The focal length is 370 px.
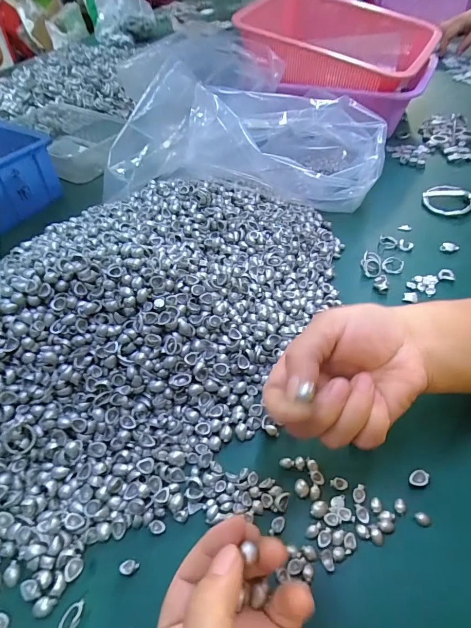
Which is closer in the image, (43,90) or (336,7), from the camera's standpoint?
(336,7)

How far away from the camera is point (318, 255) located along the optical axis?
410 mm

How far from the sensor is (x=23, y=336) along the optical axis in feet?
0.954

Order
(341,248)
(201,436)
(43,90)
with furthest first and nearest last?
1. (43,90)
2. (341,248)
3. (201,436)

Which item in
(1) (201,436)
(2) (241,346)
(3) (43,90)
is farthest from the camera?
(3) (43,90)

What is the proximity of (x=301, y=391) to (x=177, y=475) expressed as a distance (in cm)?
13.0

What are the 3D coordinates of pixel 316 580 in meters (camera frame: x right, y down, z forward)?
(0.050, 0.161, 0.224)

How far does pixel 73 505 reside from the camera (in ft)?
0.843

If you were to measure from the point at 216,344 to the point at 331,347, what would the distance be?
13.0 centimetres

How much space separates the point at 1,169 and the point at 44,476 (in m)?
0.397

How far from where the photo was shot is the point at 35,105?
0.692 m

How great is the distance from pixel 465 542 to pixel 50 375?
12.28 inches

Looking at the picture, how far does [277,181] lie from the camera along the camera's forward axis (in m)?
0.451

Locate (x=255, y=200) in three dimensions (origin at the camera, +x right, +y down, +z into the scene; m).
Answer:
(0.024, -0.137, 0.444)

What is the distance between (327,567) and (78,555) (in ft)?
0.518

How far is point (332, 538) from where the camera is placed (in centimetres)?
23.7

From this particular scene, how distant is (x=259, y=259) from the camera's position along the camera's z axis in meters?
0.383

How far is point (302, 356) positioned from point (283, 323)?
13.3 centimetres

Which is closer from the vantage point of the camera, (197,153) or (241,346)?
(241,346)

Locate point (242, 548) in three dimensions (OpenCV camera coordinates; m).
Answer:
(0.004, 0.115, 0.182)

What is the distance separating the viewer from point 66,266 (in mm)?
315

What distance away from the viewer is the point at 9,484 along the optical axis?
10.39 inches
